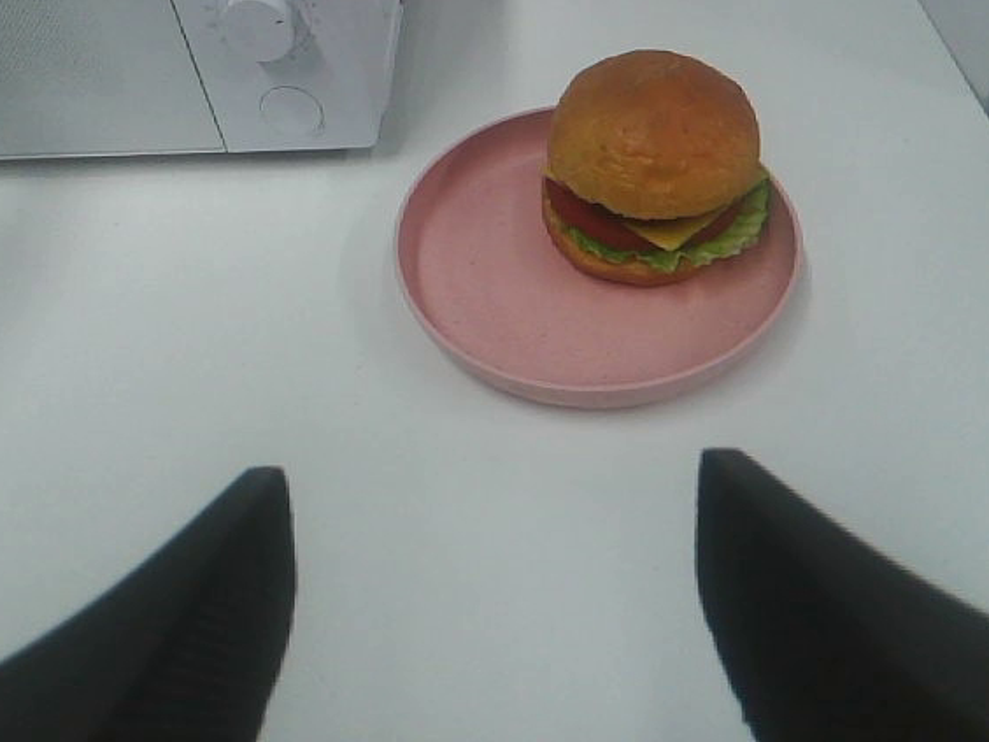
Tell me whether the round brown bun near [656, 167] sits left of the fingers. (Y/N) N
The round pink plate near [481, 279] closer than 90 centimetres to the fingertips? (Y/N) Y
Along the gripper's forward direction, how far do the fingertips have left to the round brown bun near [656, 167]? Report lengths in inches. Roughly 11.8 inches ahead of the tips.
